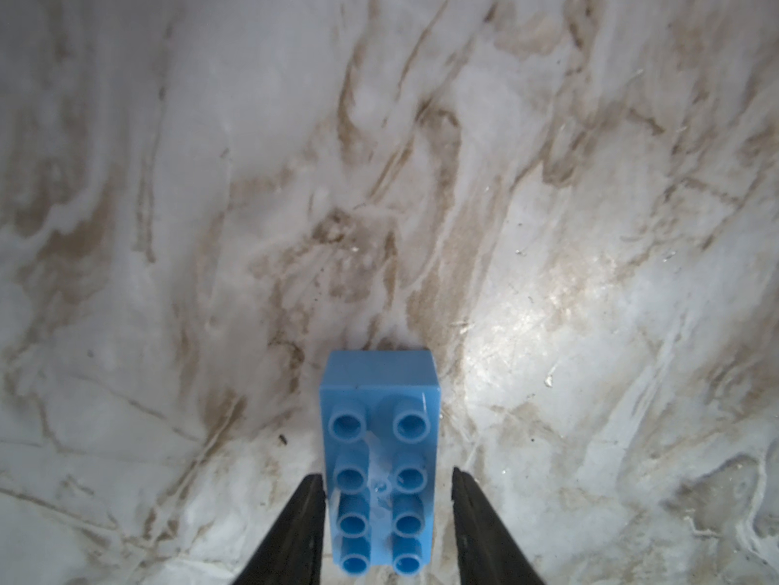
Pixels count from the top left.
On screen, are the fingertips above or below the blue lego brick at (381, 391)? Below.
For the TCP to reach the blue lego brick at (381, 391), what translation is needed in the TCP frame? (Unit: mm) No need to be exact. 2 millimeters to the left / 32 millimeters up / 3 millimeters forward.
